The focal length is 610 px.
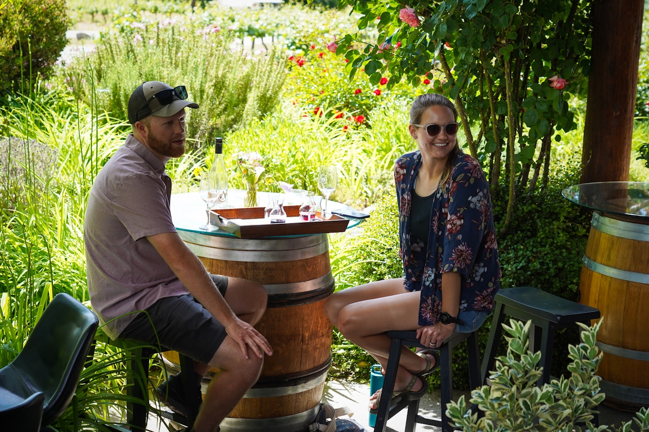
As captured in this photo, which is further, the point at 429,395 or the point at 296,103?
the point at 296,103

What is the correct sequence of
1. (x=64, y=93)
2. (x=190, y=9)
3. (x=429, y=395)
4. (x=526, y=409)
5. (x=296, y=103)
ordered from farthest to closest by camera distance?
(x=190, y=9)
(x=296, y=103)
(x=64, y=93)
(x=429, y=395)
(x=526, y=409)

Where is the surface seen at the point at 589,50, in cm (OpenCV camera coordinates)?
(154, -96, 354)

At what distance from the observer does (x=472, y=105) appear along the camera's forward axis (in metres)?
3.54

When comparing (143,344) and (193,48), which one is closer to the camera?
(143,344)

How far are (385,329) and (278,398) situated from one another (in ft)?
1.86

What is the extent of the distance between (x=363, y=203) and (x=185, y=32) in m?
4.05

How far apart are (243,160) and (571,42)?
195 cm

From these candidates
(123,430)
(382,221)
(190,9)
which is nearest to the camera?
(123,430)

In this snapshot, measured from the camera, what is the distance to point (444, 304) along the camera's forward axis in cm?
240

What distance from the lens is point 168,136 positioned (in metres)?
2.39

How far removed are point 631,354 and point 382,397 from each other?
1346mm

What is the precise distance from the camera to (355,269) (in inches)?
150

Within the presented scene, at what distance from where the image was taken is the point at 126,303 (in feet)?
7.42

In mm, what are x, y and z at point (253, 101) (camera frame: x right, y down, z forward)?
(-765, -1230, 6547)

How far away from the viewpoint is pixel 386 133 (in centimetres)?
610

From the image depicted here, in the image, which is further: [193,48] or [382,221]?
[193,48]

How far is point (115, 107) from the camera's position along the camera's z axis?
245 inches

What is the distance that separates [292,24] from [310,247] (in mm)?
12218

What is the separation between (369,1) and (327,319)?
5.79ft

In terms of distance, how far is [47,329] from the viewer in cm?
197

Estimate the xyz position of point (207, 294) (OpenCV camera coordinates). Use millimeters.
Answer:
(-428, 288, 2234)

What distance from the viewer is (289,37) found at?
1217 centimetres
